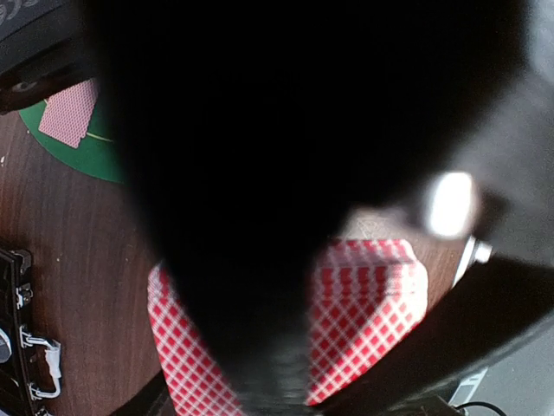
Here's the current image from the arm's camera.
Input: How far apart, point to point, are the red-checked deck at pixel (372, 303) and the point at (69, 336)? Answer in m.
Output: 0.353 m
Input: Which one is more in the foreground, the red-checked deck at pixel (372, 303) or the point at (69, 336)?
Output: the red-checked deck at pixel (372, 303)
Input: Which of these is closer to the viewer: the point at (309, 373) or the point at (37, 285)?
Output: the point at (309, 373)
